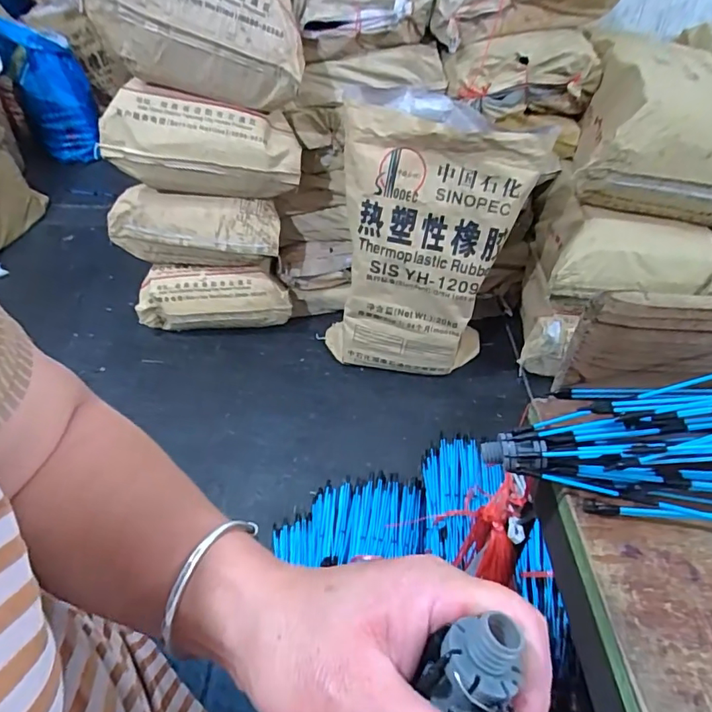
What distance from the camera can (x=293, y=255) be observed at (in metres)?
1.786

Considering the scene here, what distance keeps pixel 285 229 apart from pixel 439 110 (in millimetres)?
692

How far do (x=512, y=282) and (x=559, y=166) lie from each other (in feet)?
1.489

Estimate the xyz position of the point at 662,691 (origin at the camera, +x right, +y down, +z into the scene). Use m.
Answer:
(0.137, 0.150, 0.225)

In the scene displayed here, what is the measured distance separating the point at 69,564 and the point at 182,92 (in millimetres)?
1500

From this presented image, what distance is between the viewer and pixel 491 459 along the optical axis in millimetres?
312

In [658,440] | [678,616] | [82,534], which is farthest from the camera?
[658,440]

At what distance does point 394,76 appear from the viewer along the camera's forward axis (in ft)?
4.806

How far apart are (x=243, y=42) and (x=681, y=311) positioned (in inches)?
51.41

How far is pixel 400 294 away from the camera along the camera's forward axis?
4.648 feet

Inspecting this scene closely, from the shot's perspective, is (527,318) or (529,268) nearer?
(527,318)

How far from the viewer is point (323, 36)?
1.423 metres

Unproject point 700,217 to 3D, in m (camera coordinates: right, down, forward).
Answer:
(0.908, -0.366, 1.324)

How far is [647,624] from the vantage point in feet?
0.814

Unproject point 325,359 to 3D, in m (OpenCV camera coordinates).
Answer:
(-0.104, 0.013, 1.733)

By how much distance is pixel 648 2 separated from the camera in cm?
167.6

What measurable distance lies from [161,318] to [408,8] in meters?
1.202

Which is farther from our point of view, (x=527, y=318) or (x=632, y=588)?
(x=527, y=318)

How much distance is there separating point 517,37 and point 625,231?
23.57 inches

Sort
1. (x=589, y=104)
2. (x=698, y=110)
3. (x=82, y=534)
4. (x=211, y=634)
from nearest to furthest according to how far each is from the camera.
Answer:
(x=211, y=634) → (x=82, y=534) → (x=698, y=110) → (x=589, y=104)

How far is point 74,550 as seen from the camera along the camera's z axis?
21.2 cm

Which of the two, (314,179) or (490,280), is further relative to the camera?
(490,280)

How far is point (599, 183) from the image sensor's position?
124.8cm
